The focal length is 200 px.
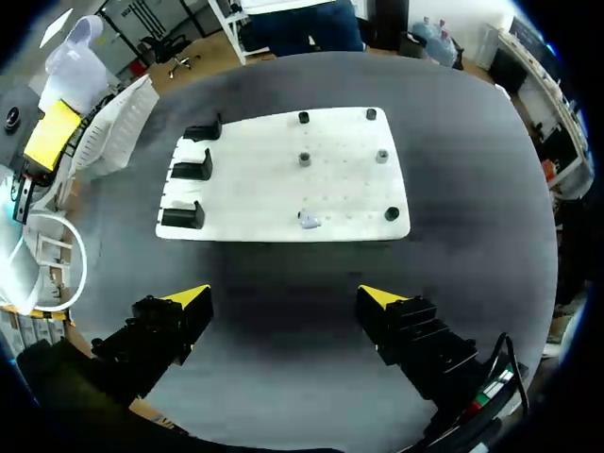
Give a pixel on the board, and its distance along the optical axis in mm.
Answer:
(245, 183), 213 mm

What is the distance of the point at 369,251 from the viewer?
0.17 metres

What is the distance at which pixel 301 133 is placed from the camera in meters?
0.21

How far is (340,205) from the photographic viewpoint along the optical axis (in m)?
0.18

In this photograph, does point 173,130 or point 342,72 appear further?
point 173,130

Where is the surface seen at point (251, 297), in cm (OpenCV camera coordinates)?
(-3.9, 7.7, 18.5)

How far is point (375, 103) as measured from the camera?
0.709ft

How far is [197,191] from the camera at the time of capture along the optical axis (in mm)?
226

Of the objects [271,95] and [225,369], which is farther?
[271,95]

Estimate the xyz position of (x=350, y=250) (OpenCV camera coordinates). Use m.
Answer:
(0.055, 0.028, 0.177)

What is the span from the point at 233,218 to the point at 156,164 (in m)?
0.20

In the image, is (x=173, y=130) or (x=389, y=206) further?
(x=173, y=130)

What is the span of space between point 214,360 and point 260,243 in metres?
0.15

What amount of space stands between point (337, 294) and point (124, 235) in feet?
1.12

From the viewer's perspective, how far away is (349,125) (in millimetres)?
206

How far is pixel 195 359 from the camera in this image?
0.18 metres

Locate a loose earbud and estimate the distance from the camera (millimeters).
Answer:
[310,220], 155 millimeters

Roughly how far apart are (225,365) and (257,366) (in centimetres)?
4.0

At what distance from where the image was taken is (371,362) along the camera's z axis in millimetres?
143
